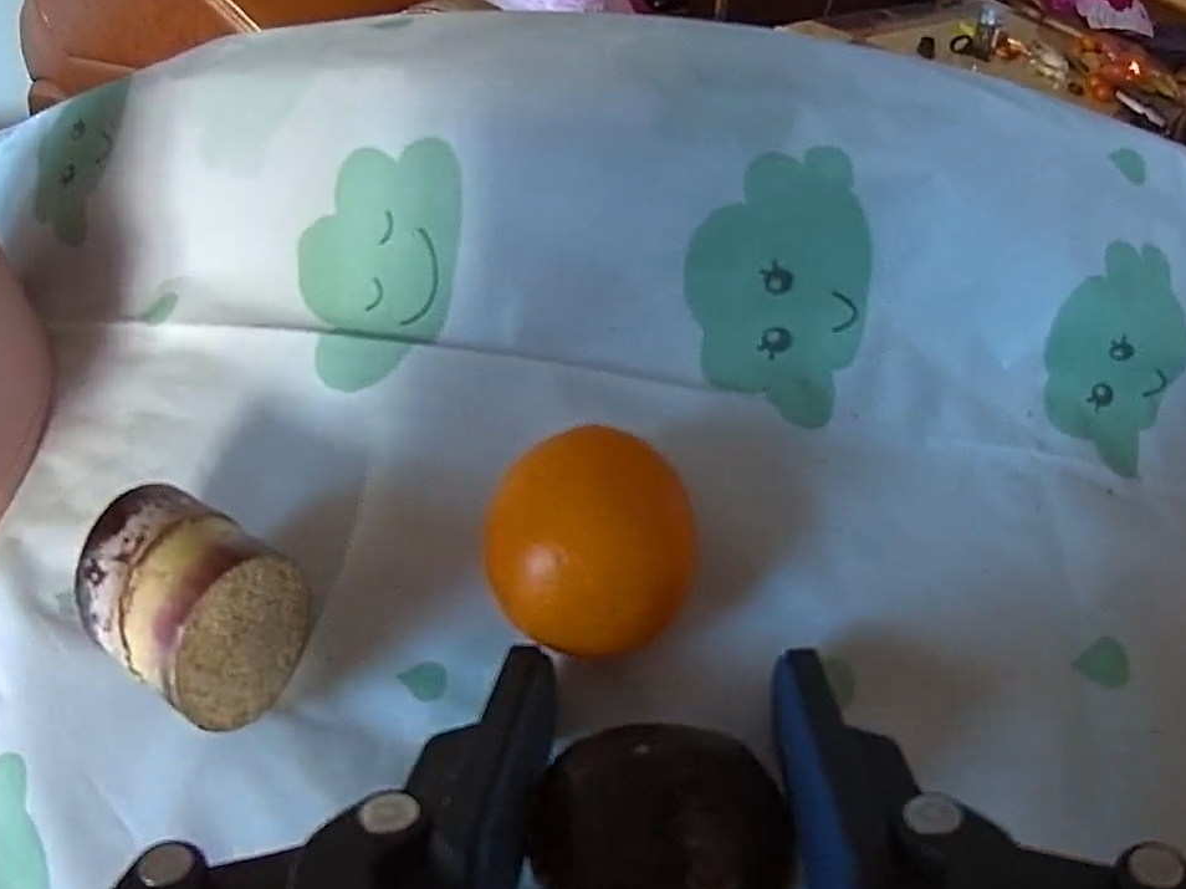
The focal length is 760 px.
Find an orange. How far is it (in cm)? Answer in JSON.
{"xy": [591, 540], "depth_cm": 11.3}
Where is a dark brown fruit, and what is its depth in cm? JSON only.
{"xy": [661, 847], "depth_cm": 8.6}
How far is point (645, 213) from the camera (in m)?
0.16
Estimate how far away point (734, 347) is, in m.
0.17
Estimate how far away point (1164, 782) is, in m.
0.12
